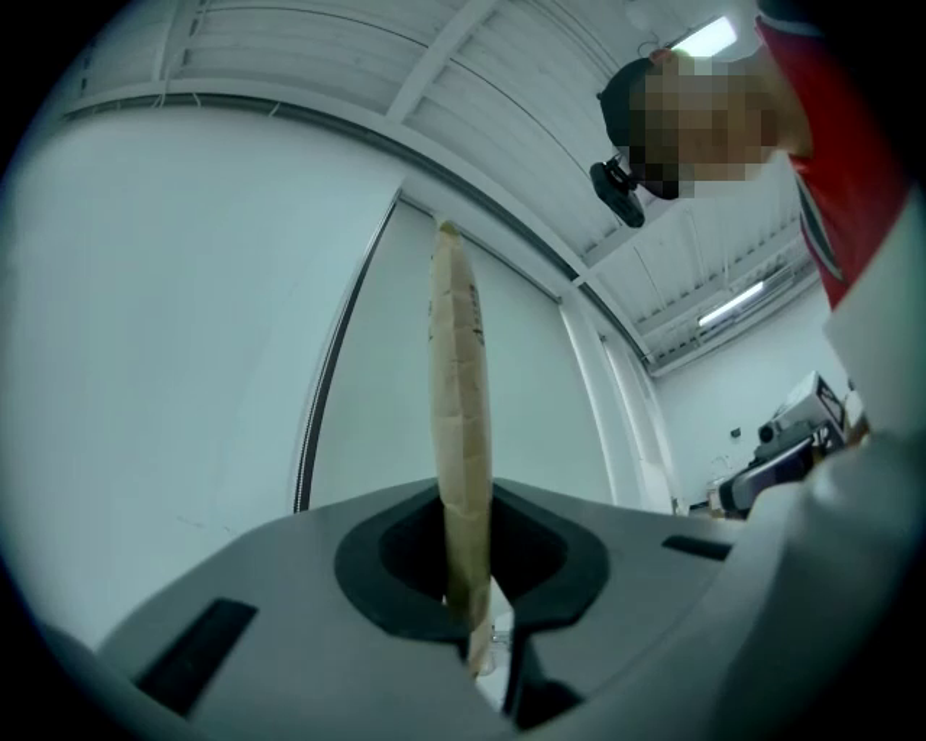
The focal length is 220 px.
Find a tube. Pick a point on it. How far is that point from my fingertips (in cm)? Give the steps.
Where the fingertips would meet: pixel (479, 469), depth ≈ 11.0 cm
Tube: pixel (457, 433), depth ≈ 8.0 cm
Forward = object depth − fingertip depth = 8.0 − 11.0 = -3.0 cm
Right of the fingertips ≈ -1.1 cm
Down from the fingertips ≈ -2.9 cm
Total distance = √(forward² + right² + down²) = √((-3.0)² + (-1.1)² + (-2.9)²) = 4.3 cm
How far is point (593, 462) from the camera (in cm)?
109.5
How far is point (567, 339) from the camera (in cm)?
162.5
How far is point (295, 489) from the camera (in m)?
0.335
